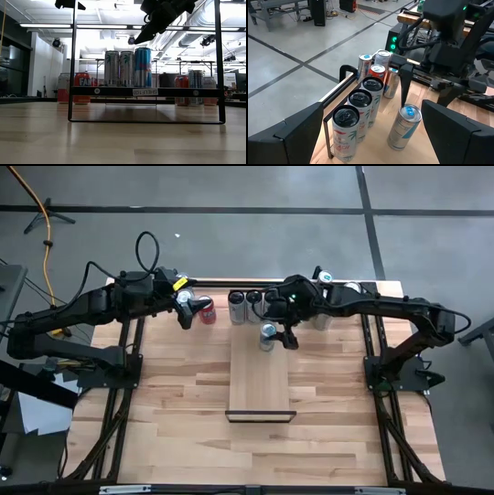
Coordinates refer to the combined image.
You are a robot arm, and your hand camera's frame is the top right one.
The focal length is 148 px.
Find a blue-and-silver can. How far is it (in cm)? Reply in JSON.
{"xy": [404, 127], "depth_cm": 34.3}
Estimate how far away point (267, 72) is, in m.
2.02
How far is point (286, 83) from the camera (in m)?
1.89
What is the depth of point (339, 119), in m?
0.29
